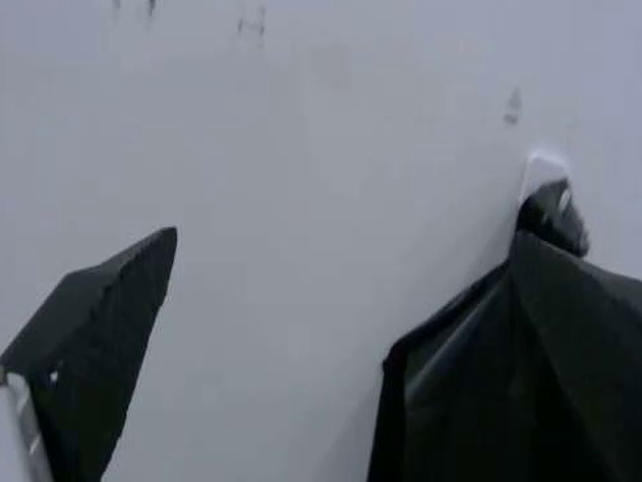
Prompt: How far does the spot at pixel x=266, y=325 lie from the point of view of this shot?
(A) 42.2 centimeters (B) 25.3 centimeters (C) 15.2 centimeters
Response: A

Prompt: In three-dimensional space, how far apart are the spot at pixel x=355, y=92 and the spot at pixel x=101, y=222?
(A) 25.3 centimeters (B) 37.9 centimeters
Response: A

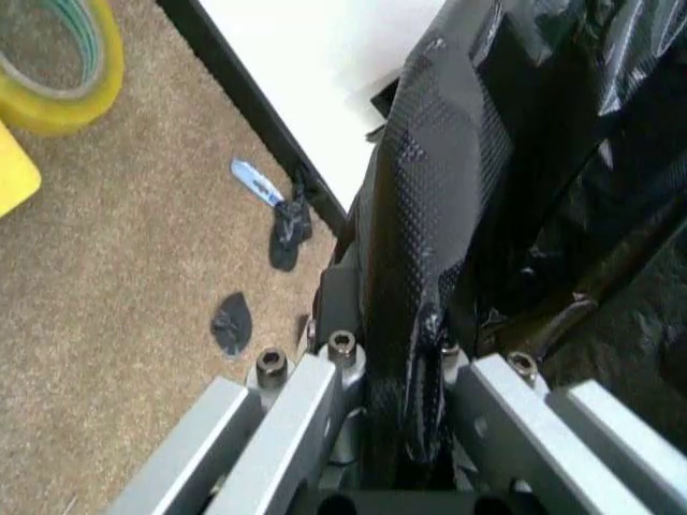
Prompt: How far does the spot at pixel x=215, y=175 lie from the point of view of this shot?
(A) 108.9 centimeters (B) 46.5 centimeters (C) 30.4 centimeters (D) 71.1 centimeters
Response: B

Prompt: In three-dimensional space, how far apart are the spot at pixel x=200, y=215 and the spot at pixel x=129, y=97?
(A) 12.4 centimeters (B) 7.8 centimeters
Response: A

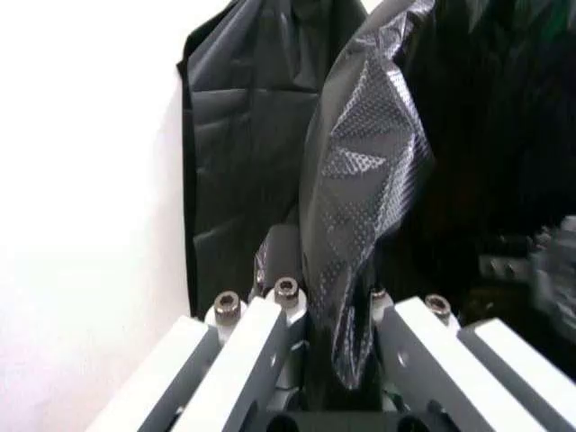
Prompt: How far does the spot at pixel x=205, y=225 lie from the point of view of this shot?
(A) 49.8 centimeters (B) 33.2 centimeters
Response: B

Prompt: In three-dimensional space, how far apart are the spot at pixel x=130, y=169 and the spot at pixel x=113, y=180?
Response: 1.9 centimeters

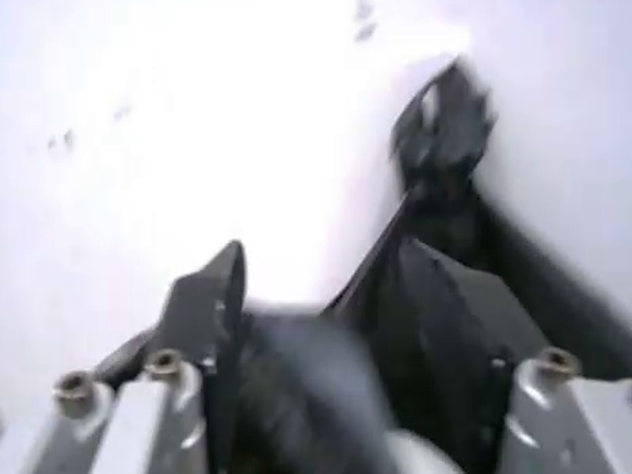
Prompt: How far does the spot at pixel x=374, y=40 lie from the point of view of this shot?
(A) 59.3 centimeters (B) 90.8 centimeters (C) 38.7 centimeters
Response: C

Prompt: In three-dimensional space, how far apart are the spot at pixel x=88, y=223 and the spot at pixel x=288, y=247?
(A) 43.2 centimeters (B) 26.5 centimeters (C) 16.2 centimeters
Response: B

